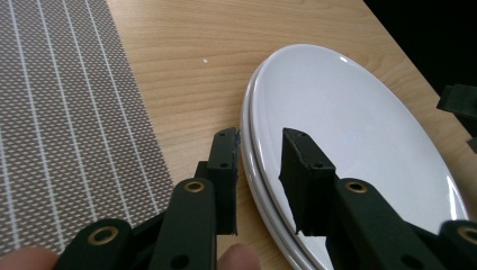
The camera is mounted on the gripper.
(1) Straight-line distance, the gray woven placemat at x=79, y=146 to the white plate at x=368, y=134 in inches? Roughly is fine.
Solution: 9
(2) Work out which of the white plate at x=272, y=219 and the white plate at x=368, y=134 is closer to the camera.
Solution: white plate at x=272, y=219
